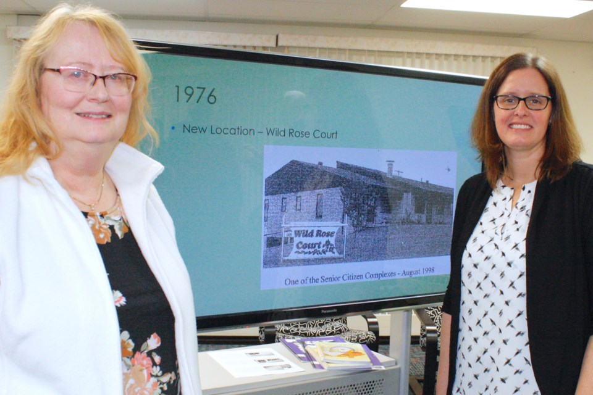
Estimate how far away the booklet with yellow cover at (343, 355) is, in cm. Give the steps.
Edge pixels: (308, 353), (368, 355)
Real size ≈ 22.9 cm
Size in pixels = √((368 - 308)² + (355 - 353)²) = 60 px
Focal length ≈ 520 px
Distance = focal length × real size / size in pixels = 520 × 22.9 / 60 = 198.5 cm
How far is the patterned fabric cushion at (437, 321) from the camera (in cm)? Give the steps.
Edge pixels: (428, 307), (424, 351)
Real size ≈ 32.5 cm
Size in pixels = √((428 - 424)² + (351 - 307)²) = 44 px
Distance = focal length × real size / size in pixels = 520 × 32.5 / 44 = 384.1 cm
